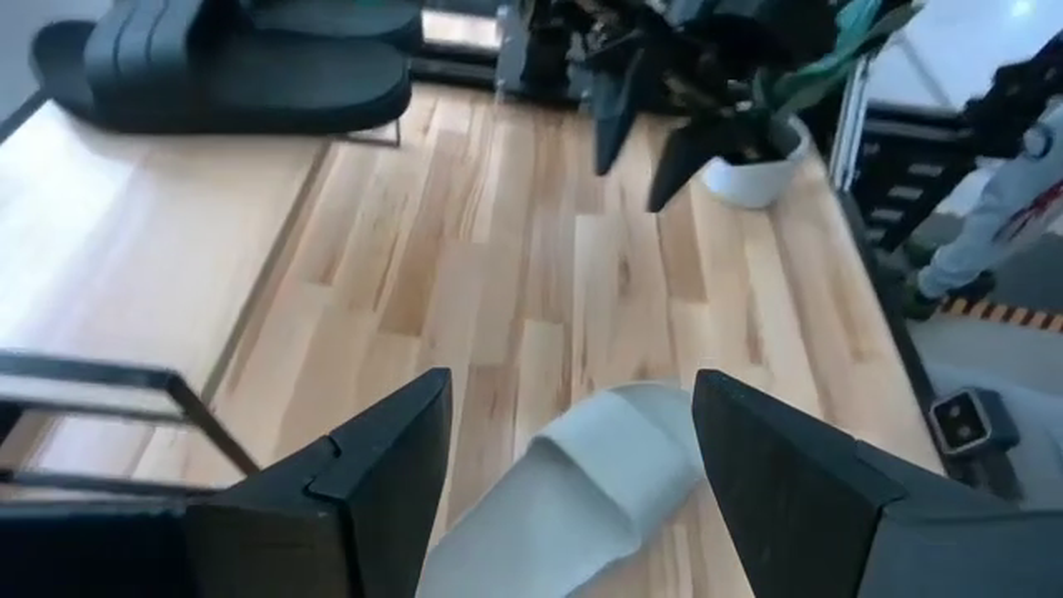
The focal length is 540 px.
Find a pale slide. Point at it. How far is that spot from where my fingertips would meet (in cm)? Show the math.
Where the fingertips would meet: at (584, 397), depth ≈ 11.0 cm
Pale slide: at (603, 479), depth ≈ 34.4 cm
Forward = object depth - fingertip depth = 34.4 - 11.0 = 23.4 cm
Right of the fingertips ≈ 3.4 cm
Down from the fingertips ≈ 9.3 cm
Straight-line distance = sqrt(forward^2 + right^2 + down^2) = sqrt(23.4^2 + 3.4^2 + 9.3^2) = 25.4 cm
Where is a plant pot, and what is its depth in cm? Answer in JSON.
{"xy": [748, 185], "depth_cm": 58.8}
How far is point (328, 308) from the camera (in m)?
0.47
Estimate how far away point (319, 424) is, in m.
0.41
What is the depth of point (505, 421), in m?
0.43
